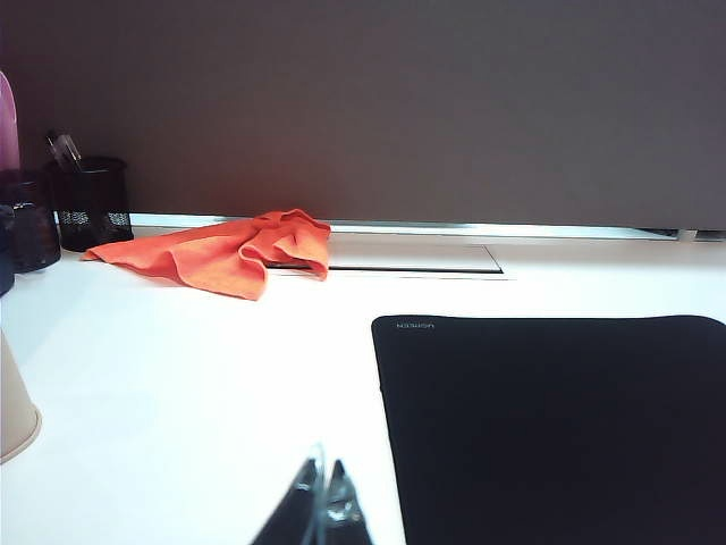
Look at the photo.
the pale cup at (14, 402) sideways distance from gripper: 220 mm left
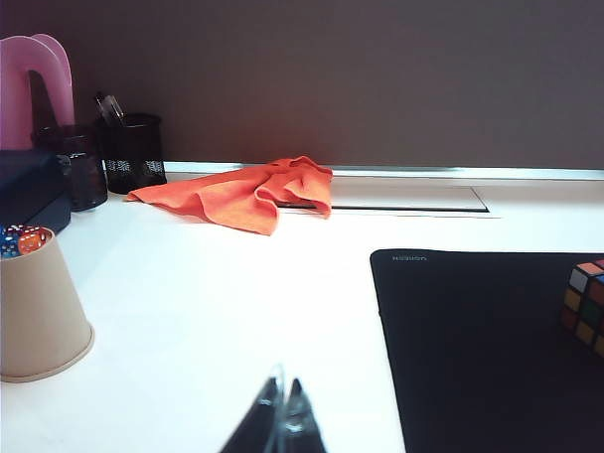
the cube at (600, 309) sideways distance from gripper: 216 mm right
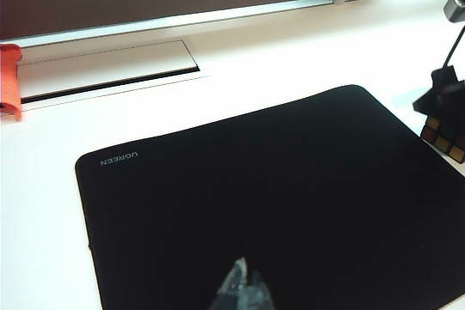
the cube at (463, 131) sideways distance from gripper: 200 mm right
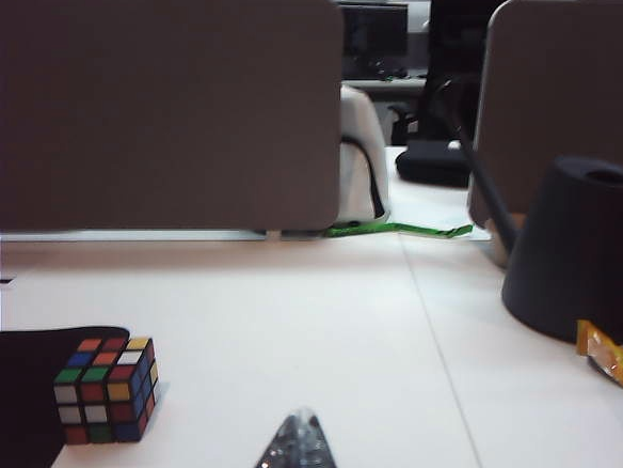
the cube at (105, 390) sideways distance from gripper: 175 mm left
